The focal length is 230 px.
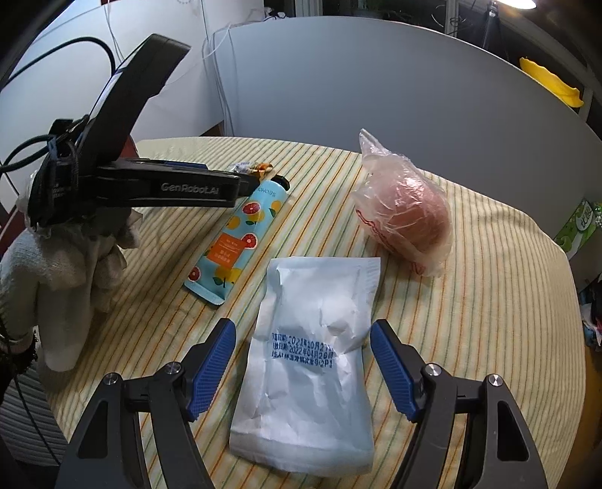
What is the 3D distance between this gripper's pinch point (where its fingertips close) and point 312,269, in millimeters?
32

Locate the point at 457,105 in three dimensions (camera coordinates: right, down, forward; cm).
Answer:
(33.2, -33.1, 32.8)

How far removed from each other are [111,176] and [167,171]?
2.8 centimetres

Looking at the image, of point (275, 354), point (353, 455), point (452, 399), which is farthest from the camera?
point (275, 354)

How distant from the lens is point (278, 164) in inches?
8.68

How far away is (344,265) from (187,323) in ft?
0.339

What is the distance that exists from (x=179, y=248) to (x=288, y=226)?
89 mm

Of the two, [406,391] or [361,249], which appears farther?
[361,249]

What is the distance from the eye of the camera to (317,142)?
1.901 ft

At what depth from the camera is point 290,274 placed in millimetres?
133

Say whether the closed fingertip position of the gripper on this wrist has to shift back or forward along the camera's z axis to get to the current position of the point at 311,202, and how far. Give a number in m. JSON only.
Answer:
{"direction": "forward", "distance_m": 0.055}

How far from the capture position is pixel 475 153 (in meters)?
0.388

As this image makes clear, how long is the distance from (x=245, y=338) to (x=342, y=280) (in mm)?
64

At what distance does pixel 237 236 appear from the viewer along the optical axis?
0.154 metres

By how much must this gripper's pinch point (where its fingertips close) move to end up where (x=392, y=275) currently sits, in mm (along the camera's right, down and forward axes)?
(58, -27, 15)

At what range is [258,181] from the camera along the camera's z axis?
7.05 inches

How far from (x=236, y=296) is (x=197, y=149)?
0.233 m

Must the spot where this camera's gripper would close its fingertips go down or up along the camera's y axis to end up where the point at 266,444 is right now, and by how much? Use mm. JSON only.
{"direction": "down", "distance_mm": 51}

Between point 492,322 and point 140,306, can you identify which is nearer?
point 492,322

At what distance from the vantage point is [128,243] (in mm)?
125

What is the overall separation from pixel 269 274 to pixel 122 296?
0.125m

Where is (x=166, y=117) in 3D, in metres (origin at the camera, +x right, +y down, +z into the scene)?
(-0.342, -0.360, 0.429)

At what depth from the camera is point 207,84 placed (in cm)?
48.1

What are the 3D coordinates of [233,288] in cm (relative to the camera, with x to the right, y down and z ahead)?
(-4.4, 1.7, 14.3)

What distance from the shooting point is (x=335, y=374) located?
0.099 meters

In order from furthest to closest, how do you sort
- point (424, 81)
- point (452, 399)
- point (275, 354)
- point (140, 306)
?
point (424, 81), point (140, 306), point (275, 354), point (452, 399)

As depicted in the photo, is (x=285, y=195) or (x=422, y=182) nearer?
(x=422, y=182)
